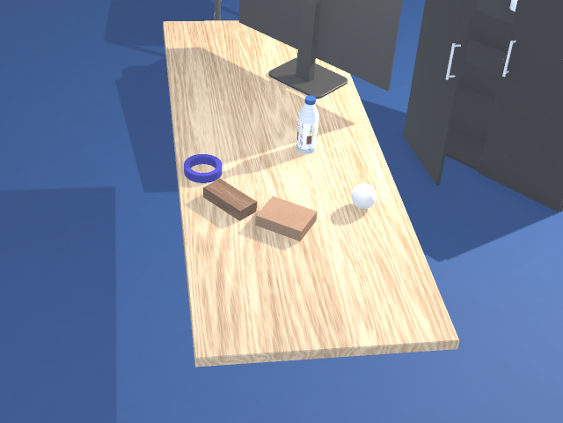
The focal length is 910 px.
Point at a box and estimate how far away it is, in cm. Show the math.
Pixel: (286, 218)
Edges: (261, 209), (311, 227)
Size in pixels = √((311 − 261)² + (227 − 209)²) = 53 px
Actual size ≈ 13.6 cm
Depth = focal length × actual size ÷ size in pixels = 910 × 13.6 ÷ 53 = 233.5 cm
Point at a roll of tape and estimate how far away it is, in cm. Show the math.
Pixel: (202, 175)
Edges: (184, 168), (222, 168)
Size in pixels = 222 − 184 = 38 px
Actual size ≈ 10.3 cm
Depth = focal length × actual size ÷ size in pixels = 910 × 10.3 ÷ 38 = 246.7 cm
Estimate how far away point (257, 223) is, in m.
2.33
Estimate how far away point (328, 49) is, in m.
2.83
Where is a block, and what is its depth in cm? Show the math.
Pixel: (230, 199)
Edges: (208, 185), (252, 213)
Size in pixels = √((252 − 208)² + (213 − 185)²) = 52 px
Actual size ≈ 14.4 cm
Depth = focal length × actual size ÷ size in pixels = 910 × 14.4 ÷ 52 = 252.0 cm
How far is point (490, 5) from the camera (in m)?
3.61
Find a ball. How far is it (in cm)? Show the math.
Pixel: (363, 196)
Edges: (355, 187), (372, 205)
Size in pixels = √((372 − 355)² + (205 − 187)²) = 25 px
Actual size ≈ 6.4 cm
Depth = focal length × actual size ÷ size in pixels = 910 × 6.4 ÷ 25 = 233.0 cm
